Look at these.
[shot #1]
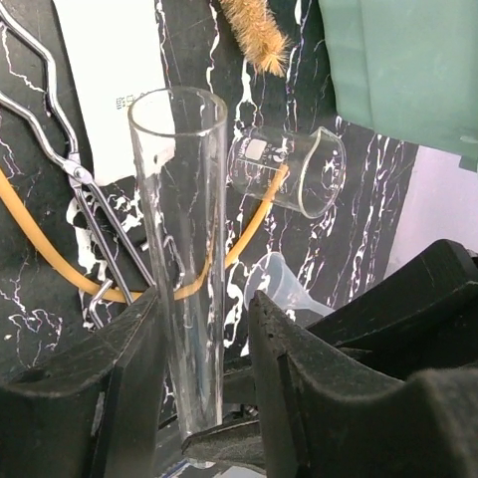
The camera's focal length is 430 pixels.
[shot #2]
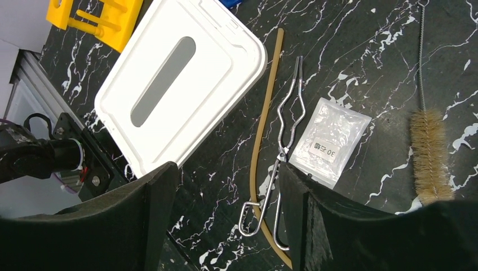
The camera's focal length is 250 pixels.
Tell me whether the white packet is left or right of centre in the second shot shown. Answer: right
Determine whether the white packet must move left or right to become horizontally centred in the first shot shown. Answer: right
